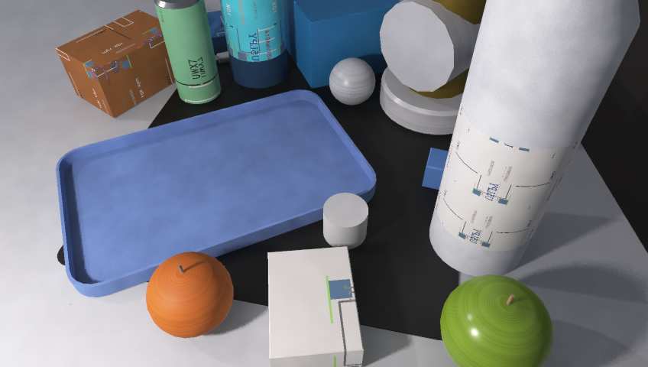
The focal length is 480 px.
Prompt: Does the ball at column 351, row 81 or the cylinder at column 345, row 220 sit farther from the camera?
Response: The ball.

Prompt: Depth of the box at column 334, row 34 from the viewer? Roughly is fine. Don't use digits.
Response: Five hundred eighty-six millimetres.

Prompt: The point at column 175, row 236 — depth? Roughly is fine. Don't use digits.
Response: Four hundred sixty-two millimetres.

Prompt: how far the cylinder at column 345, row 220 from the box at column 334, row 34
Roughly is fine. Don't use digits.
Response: Two hundred sixty-one millimetres.

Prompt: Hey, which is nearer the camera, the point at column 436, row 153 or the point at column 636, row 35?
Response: The point at column 436, row 153.

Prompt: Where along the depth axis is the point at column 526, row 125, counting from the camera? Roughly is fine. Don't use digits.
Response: Three hundred nine millimetres.

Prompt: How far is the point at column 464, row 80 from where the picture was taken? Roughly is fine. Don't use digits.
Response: Five hundred fifty-one millimetres.

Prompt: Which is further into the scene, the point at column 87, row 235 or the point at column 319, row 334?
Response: The point at column 87, row 235.

